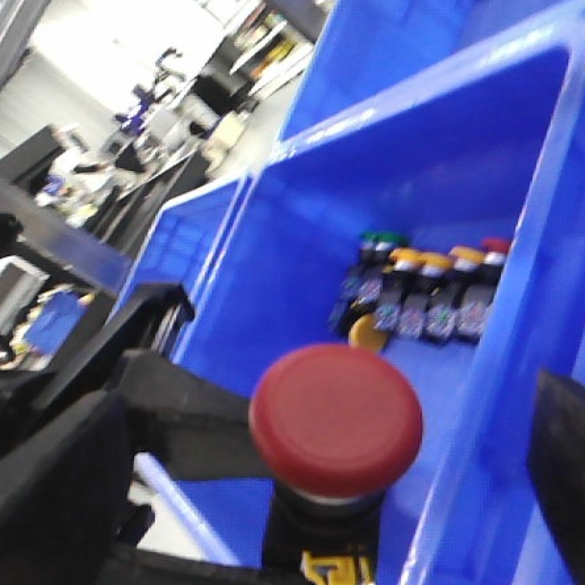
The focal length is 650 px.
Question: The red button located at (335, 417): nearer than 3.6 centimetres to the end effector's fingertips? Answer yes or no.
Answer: Yes.

